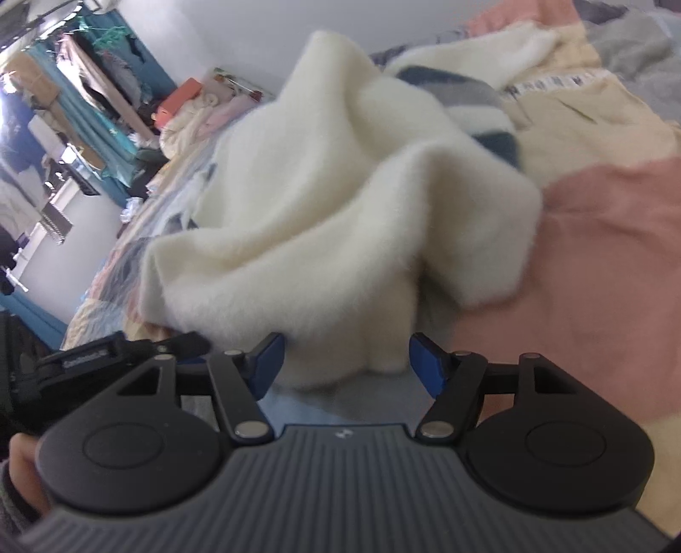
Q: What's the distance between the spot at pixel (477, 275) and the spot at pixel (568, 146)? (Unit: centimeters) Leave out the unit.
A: 14.1
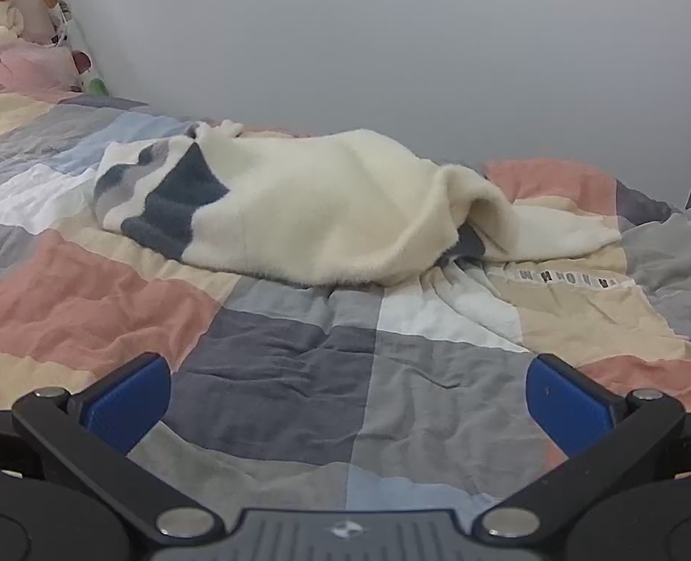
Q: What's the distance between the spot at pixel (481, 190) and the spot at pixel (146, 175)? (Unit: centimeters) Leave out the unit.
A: 39.3
